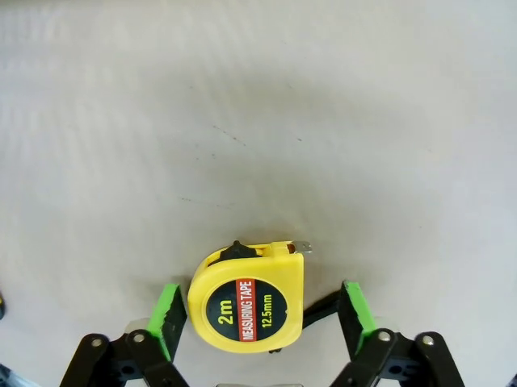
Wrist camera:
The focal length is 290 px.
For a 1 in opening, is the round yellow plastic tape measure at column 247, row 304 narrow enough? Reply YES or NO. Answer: NO
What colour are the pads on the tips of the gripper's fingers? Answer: The pads are bright green.
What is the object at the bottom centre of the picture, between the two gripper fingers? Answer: It is a measuring tape.
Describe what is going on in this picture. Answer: A yellow measuring tape lies on a plain, pale surface marked with a few small dark scuffs. The black fingers of a gripper, tipped with green pads, reach in from the bottom on either side of it. Parts of other objects just show at the edges of the picture.
